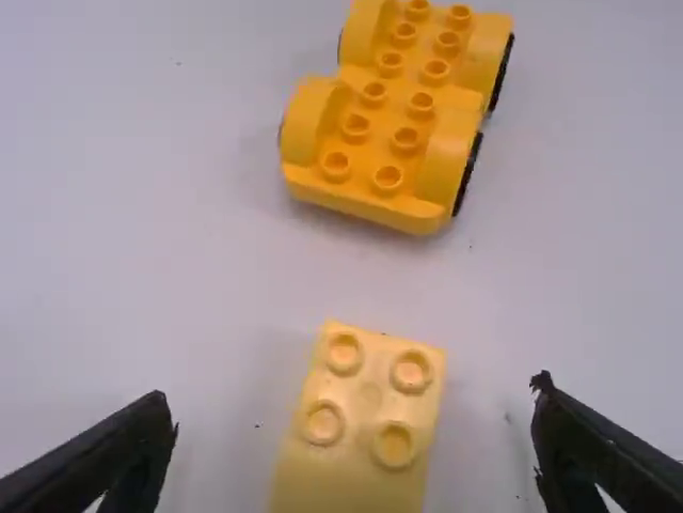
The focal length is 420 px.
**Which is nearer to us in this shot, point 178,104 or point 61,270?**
point 61,270

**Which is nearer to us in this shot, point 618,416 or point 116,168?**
point 618,416

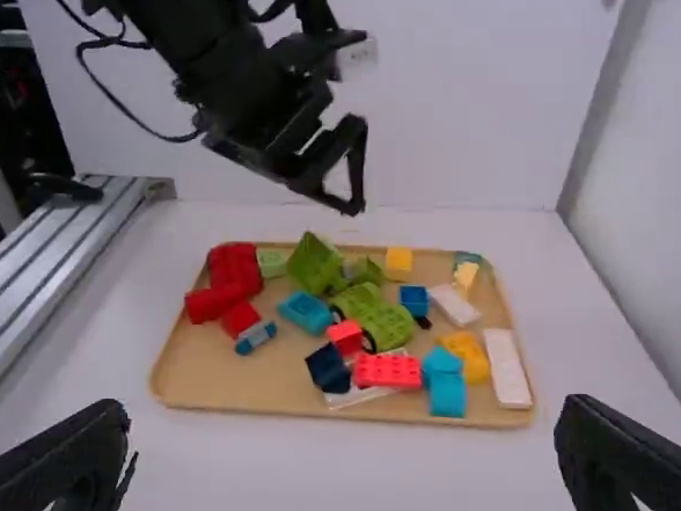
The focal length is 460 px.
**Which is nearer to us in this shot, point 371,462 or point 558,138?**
point 371,462

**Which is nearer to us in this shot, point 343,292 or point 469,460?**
point 469,460

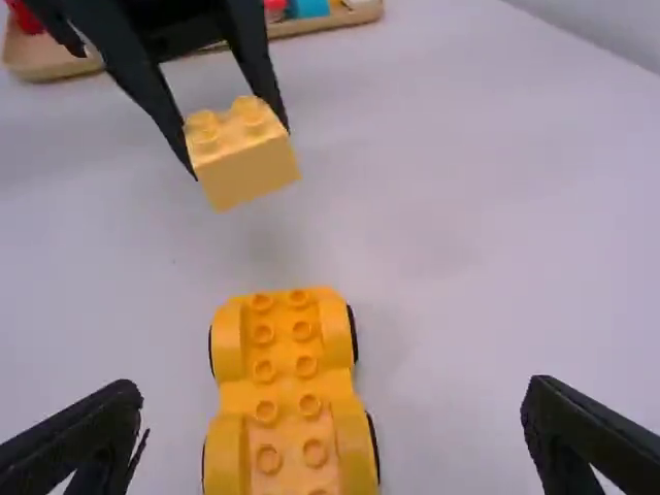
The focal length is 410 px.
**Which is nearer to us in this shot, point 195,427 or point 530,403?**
point 530,403

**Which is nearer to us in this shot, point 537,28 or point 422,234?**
point 422,234

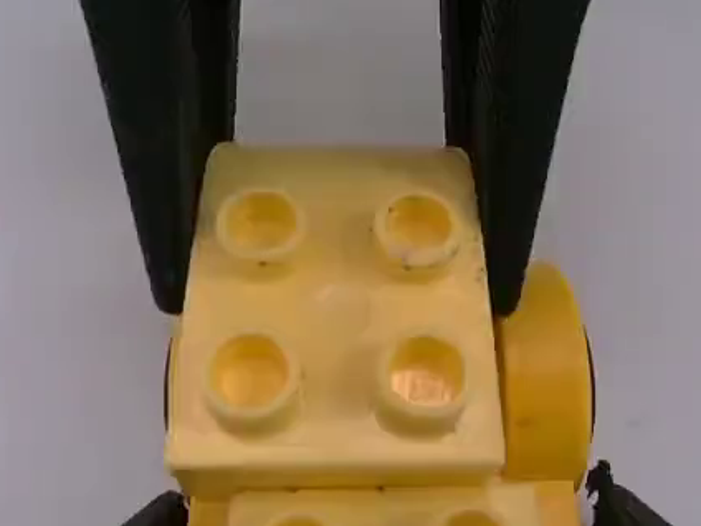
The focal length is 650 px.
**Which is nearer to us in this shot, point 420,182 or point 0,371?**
point 420,182

